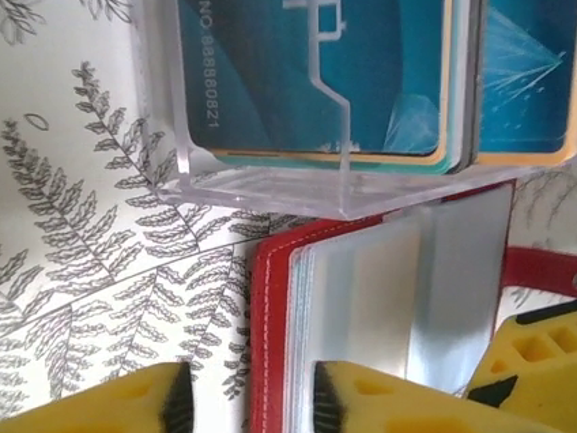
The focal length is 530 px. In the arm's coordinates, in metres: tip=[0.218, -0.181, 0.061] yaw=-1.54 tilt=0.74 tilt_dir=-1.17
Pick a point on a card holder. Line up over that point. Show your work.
Card holder: pixel (395, 292)
Spot straight below the gripper: (124, 301)
Error right in the picture ≈ 0.099 m
Error up in the picture ≈ -0.022 m
Picture right, in the arm's axes = (cos(yaw), sin(yaw)) = (cos(-1.54), sin(-1.54)) = (0.031, -1.000)
Picture up, in the arm's axes = (-sin(yaw), cos(yaw)) = (1.000, 0.031)
Move = error right * picture right + error up * picture up = 0.099 * (0.031, -1.000) + (-0.022) * (1.000, 0.031) = (-0.019, -0.100) m
Target = tip + move = (0.218, -0.181) + (-0.019, -0.100) = (0.199, -0.281) m
Length of the move = sqrt((-0.019)^2 + (-0.100)^2) = 0.102 m
Lined up before the move (within 0.02 m)? 0.102 >= 0.02, so no
